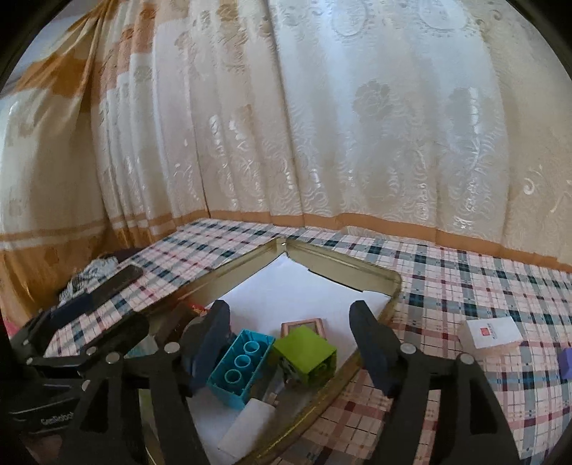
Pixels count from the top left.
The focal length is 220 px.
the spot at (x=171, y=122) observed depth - 49.8 centimeters
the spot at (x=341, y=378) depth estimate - 13.9 centimeters
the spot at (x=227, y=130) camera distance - 46.3 centimeters
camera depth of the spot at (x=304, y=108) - 35.1 centimeters
